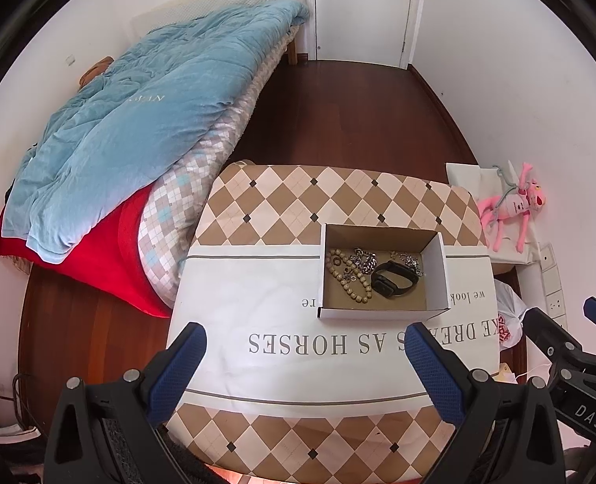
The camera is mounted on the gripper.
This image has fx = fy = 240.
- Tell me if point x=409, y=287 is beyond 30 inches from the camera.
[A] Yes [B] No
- B
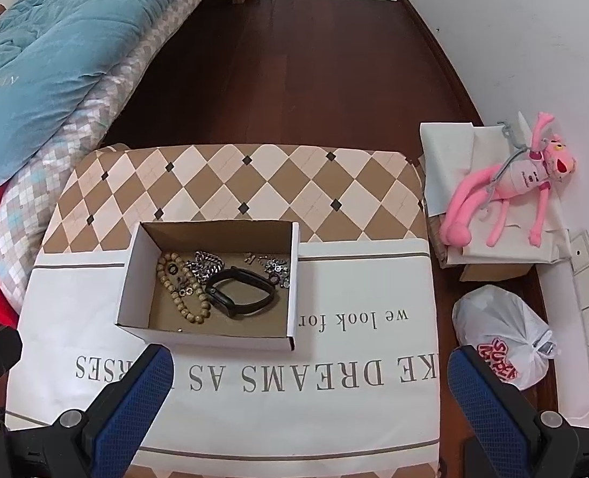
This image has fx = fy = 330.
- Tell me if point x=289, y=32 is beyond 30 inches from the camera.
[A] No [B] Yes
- B
